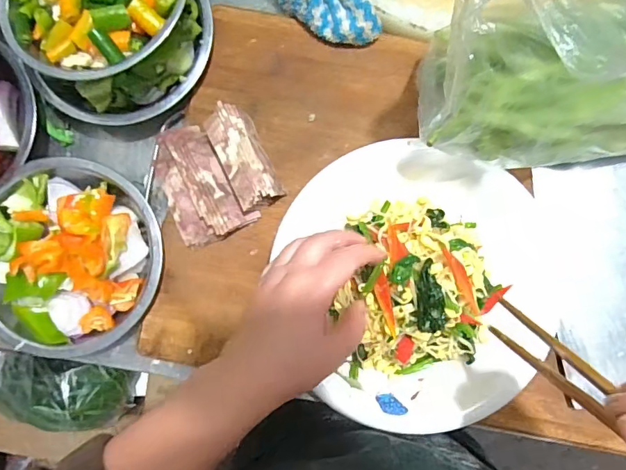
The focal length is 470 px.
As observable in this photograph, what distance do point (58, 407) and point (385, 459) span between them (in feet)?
2.37

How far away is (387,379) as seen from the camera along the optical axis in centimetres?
39.4

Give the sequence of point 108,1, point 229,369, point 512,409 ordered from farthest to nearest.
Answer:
point 512,409
point 108,1
point 229,369

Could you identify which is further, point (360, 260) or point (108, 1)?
point (108, 1)

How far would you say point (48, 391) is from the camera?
2.689 feet

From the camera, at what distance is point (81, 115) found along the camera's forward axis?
439 millimetres

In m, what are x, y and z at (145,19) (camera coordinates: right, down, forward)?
(-0.128, -0.166, 0.366)

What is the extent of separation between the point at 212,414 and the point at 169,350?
16.8 centimetres

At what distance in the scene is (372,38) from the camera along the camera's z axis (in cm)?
42.2

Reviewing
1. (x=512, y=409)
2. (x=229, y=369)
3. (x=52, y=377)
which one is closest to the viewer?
(x=229, y=369)

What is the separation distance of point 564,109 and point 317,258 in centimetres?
20.2

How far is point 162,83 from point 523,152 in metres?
0.32

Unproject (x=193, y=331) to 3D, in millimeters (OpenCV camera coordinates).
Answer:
(-108, 87, 430)

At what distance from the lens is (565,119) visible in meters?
0.32

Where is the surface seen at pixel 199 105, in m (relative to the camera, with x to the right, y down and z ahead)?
(-0.105, -0.120, 0.440)

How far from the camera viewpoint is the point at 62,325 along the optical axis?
408 millimetres

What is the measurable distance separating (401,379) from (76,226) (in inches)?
11.77

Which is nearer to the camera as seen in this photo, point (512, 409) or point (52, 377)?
point (512, 409)

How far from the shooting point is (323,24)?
42.0 centimetres

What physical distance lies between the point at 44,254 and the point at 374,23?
0.34 metres

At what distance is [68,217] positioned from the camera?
0.39m

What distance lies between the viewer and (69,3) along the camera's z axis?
36.7cm

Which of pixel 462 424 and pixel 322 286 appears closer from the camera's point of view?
pixel 322 286
